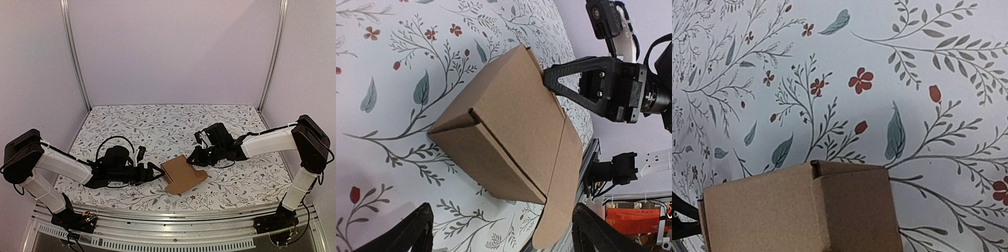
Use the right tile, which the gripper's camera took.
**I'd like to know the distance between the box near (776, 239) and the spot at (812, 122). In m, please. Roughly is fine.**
about 0.09 metres

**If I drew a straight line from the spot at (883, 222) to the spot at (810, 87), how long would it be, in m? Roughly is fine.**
about 0.11 metres

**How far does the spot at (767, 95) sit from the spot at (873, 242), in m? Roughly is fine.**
about 0.15 metres

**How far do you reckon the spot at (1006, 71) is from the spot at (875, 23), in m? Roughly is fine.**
about 0.09 metres

